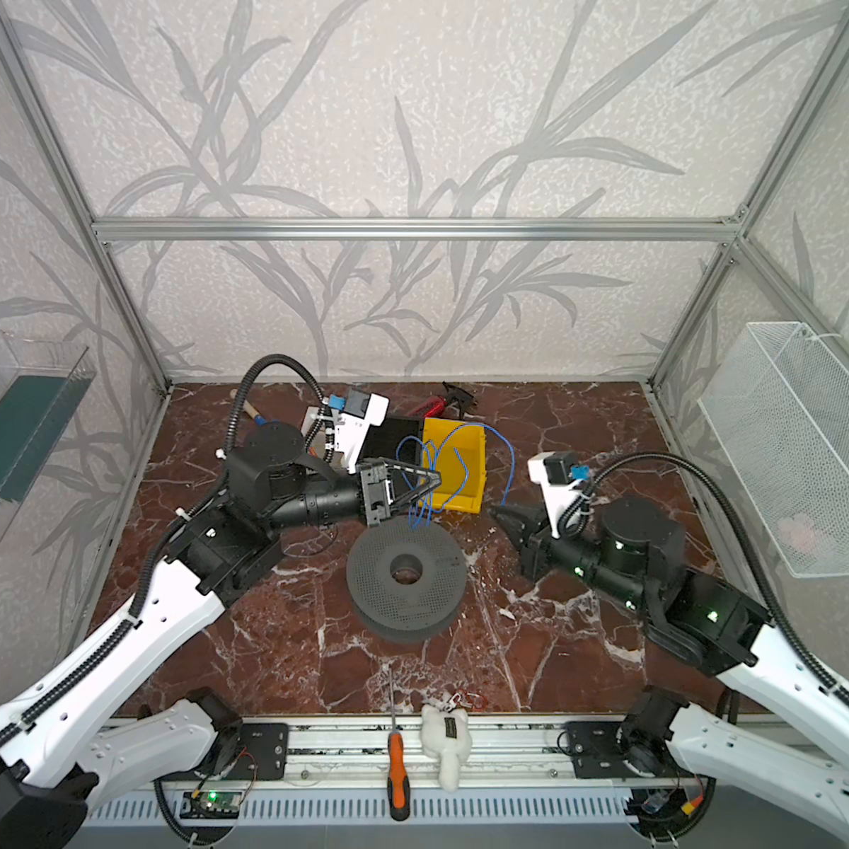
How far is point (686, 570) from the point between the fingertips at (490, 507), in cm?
22.7
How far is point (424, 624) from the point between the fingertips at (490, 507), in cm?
25.4
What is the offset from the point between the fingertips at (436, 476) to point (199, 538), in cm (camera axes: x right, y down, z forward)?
-23.4, 4.8, -10.7
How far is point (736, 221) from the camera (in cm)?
95.1
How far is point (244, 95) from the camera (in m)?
0.816
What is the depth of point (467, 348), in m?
1.221
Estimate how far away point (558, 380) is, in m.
1.251
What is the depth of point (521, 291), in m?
1.104
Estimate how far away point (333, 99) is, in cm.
82.2
